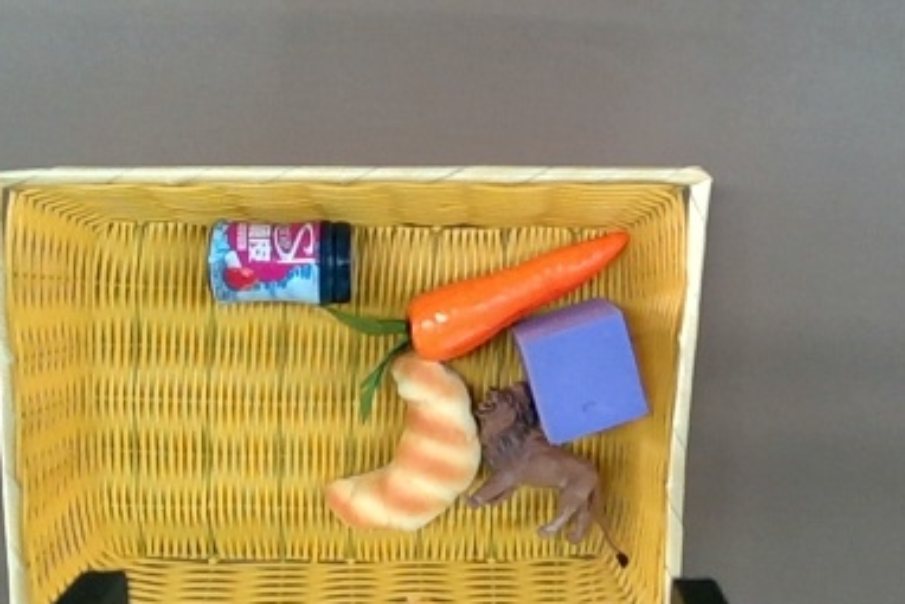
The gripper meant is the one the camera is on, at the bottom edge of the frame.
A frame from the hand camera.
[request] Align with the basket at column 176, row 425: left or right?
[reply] left
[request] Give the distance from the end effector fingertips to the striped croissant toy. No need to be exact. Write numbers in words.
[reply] thirty-eight centimetres
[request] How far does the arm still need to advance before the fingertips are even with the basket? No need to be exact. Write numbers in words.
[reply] forty centimetres
